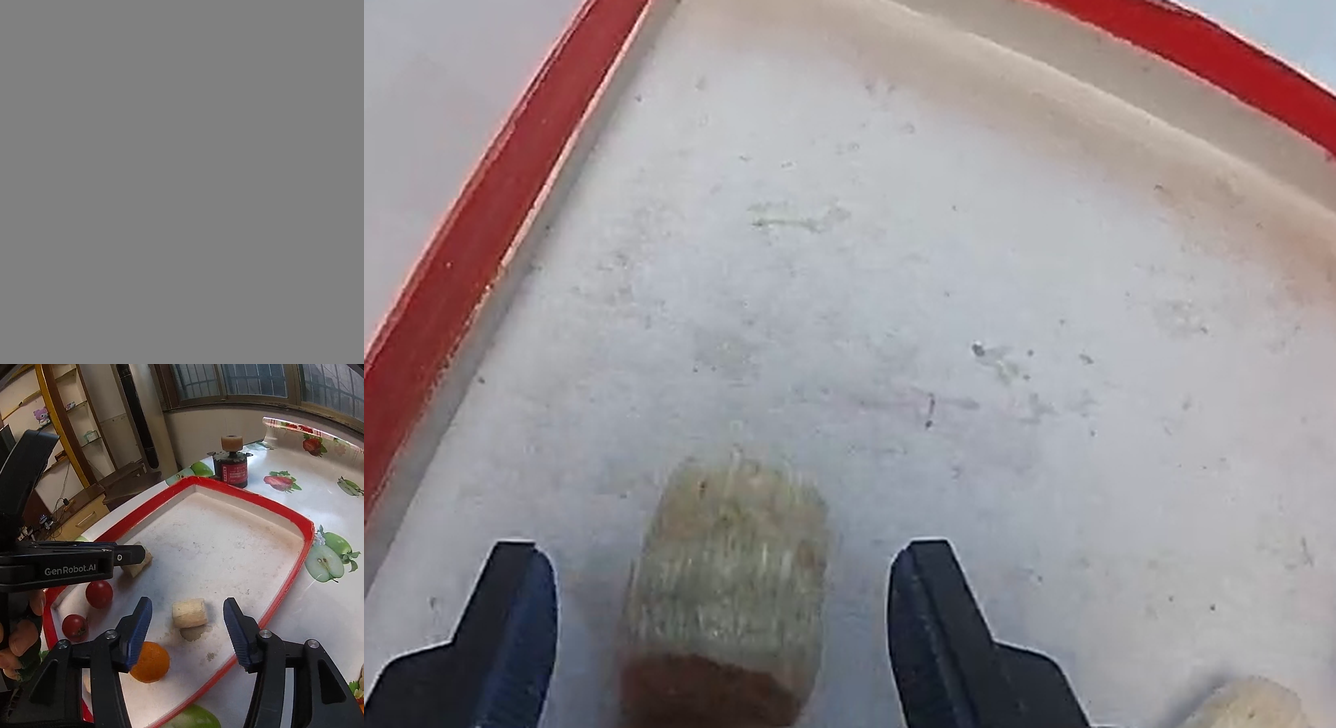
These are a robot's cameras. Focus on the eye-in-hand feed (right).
Tip to tip, the ribbed greenish chunk at pixel <729, 612> measures about 39 mm.
The real-world width of the ribbed greenish chunk at pixel <729, 612> is close to 27 mm.
